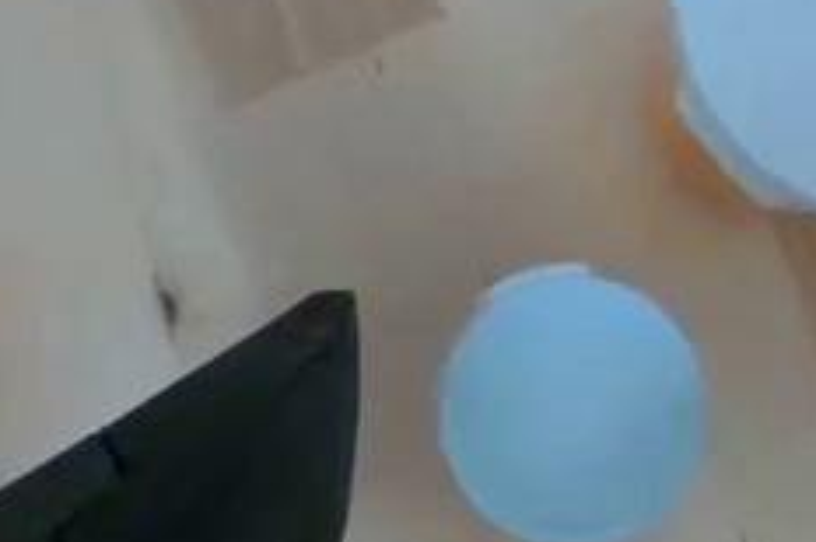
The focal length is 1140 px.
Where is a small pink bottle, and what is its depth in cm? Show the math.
Location: (572, 410)
Opposite edges: (511, 534), (635, 287)
Size in pixels = √((635 − 511)² + (534 − 287)²) = 276 px
True size ≈ 2.6 cm
Distance = focal length × true size / size in pixels = 1140 × 2.6 / 276 = 10.7 cm
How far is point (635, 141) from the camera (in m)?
0.173
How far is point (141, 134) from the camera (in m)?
0.175
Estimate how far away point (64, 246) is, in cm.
17.3
